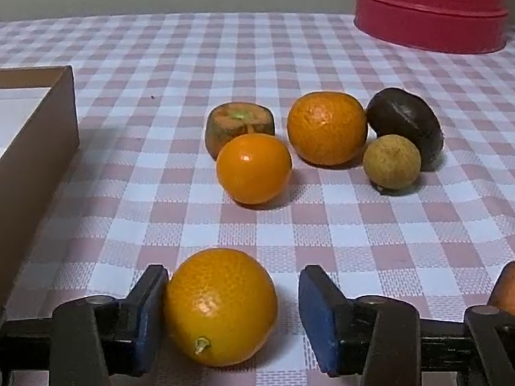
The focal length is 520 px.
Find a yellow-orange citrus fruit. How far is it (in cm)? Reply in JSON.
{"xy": [221, 298], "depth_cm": 13.0}
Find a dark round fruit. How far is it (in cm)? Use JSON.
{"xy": [393, 111], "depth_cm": 22.8}
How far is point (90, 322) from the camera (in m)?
0.092
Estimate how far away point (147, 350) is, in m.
0.104
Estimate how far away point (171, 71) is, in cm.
36.5
